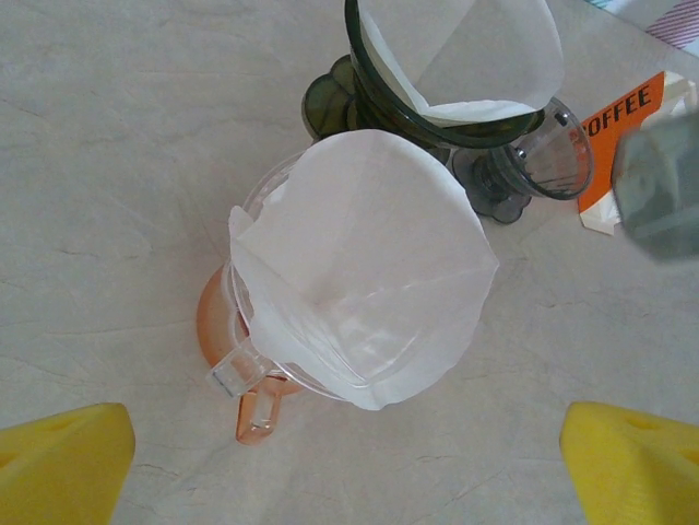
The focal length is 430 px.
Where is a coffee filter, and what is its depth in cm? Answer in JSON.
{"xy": [366, 273], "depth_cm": 19.9}
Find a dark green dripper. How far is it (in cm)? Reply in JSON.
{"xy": [392, 98], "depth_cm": 17.6}
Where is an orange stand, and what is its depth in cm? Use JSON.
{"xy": [213, 317], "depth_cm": 29.6}
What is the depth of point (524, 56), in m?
0.20
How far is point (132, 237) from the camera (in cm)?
29.9
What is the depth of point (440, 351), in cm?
16.7
